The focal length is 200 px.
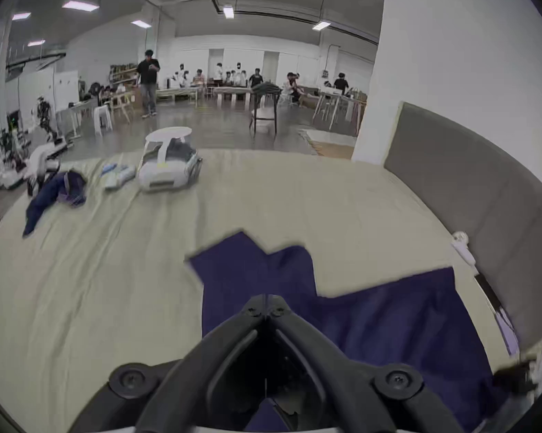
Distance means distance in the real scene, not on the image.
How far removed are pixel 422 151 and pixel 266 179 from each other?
2.331 feet

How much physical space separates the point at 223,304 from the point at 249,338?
23.6 cm

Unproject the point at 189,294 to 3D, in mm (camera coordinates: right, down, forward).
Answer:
(-137, 132, 295)

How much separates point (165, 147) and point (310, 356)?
24.97 inches

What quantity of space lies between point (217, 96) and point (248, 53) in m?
1.86

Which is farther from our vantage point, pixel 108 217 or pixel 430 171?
pixel 430 171

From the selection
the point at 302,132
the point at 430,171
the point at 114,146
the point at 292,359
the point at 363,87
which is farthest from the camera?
the point at 363,87

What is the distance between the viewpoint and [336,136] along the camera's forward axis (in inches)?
130.44

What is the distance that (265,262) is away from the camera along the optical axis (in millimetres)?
362

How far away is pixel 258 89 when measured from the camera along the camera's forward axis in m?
2.42

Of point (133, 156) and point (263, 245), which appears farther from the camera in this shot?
point (133, 156)

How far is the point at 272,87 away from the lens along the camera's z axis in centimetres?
246.5

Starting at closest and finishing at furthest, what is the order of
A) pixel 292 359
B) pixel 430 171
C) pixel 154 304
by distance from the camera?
pixel 292 359 < pixel 154 304 < pixel 430 171

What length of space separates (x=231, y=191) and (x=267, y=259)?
0.27 meters

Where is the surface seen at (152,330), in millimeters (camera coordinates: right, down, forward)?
(-182, 177, 232)

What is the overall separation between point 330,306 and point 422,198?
730mm

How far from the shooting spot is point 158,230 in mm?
397

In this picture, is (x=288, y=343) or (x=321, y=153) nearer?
(x=288, y=343)

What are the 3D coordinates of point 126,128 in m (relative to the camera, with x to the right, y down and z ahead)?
(-3.029, -1.855, 3.095)

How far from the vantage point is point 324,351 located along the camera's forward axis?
0.06 meters

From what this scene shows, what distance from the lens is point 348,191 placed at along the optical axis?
641 mm

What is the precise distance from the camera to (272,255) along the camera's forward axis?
37.8 centimetres

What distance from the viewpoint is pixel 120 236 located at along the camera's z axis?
1.202ft
